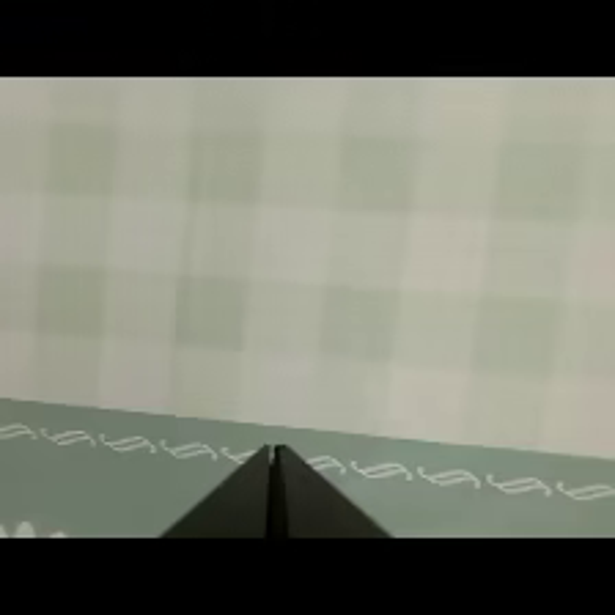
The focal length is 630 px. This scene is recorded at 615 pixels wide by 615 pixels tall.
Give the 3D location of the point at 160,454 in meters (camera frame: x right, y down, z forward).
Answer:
(-0.062, 0.066, 0.370)

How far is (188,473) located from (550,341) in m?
0.213

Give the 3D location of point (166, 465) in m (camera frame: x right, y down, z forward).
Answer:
(-0.059, 0.073, 0.370)

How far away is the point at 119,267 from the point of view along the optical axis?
35.9cm

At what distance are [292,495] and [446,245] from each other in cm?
21.8

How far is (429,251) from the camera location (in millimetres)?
334

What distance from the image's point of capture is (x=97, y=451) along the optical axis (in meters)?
0.375

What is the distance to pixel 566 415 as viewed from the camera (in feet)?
1.098

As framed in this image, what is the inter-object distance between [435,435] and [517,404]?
0.151 feet

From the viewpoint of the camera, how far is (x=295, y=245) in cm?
34.4

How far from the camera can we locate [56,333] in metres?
0.367

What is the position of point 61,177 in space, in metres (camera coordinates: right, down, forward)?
(-0.116, -0.093, 0.356)

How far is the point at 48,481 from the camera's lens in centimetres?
38.1

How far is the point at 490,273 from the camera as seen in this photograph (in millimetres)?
332

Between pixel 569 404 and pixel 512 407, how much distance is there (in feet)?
0.096

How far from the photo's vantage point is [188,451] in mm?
367

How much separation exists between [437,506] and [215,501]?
0.774 feet

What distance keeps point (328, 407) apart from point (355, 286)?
0.069 m
